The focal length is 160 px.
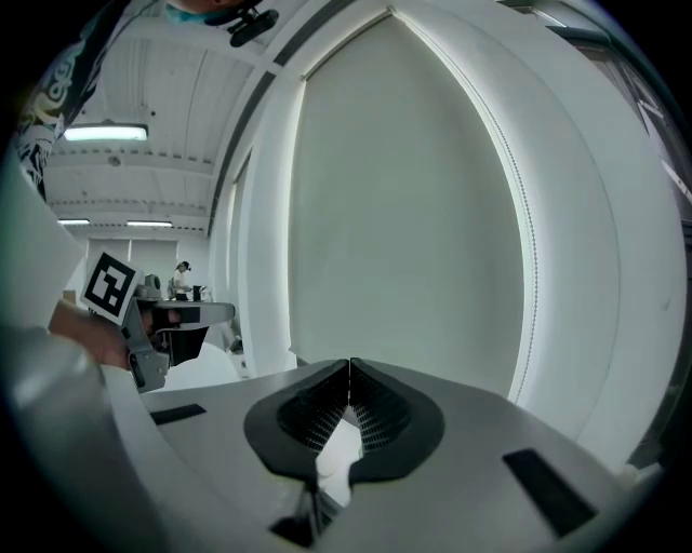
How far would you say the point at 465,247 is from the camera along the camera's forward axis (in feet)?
0.90

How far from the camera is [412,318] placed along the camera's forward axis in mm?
351

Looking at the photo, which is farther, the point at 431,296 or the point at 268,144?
the point at 268,144

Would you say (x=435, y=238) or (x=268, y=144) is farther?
(x=268, y=144)

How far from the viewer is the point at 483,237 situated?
0.25 meters

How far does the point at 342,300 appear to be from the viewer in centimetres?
50.2

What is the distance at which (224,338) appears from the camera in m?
1.45

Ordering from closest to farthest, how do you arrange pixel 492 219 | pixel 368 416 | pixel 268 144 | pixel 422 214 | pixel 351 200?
pixel 368 416 → pixel 492 219 → pixel 422 214 → pixel 351 200 → pixel 268 144

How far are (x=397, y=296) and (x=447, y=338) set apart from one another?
0.473 ft

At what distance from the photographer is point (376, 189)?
406 millimetres

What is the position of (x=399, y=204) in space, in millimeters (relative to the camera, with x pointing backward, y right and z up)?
(-365, 124, 176)

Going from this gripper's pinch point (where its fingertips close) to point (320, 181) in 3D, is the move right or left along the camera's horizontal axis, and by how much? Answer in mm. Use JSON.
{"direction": "left", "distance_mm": 97}

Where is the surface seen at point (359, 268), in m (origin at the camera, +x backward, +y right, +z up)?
(-0.454, 0.033, 0.025)

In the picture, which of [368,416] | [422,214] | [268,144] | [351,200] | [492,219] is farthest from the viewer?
[268,144]

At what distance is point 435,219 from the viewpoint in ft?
1.02

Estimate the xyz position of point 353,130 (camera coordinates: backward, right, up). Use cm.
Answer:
(-45.7, 1.8, 51.7)

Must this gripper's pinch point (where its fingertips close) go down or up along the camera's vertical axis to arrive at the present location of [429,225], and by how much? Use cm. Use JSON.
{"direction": "up", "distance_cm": 16.5}

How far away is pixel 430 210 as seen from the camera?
0.32m

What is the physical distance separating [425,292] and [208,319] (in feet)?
1.25

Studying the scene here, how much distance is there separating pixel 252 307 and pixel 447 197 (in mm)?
778

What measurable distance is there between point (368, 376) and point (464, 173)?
0.39 metres

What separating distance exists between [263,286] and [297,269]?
183 mm

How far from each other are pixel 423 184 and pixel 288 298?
2.265 feet

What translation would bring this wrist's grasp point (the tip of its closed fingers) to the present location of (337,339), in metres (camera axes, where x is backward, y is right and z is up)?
(-0.410, -0.026, -0.152)

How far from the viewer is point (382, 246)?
402mm

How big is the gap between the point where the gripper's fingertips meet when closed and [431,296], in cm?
28.3
